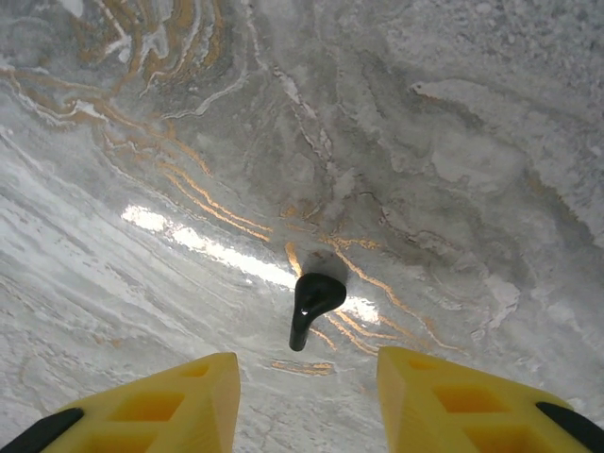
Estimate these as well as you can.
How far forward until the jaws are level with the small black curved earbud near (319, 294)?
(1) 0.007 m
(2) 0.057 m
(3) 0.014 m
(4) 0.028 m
(4) 0.028 m
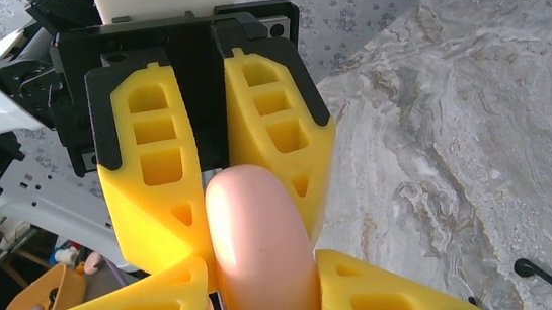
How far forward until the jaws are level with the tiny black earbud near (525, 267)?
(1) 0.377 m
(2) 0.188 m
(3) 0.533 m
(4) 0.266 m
(2) 0.188 m
